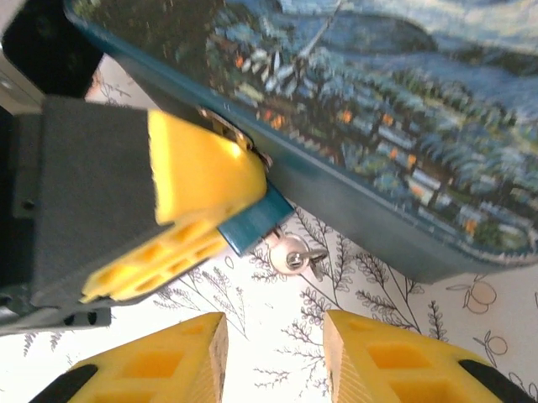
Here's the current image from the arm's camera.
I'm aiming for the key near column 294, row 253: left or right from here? right
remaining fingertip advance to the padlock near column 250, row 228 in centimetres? 2.3
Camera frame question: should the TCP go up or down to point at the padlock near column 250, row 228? up
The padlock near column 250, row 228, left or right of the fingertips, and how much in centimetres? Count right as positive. -0.8
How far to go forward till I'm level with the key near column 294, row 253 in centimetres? 6.3
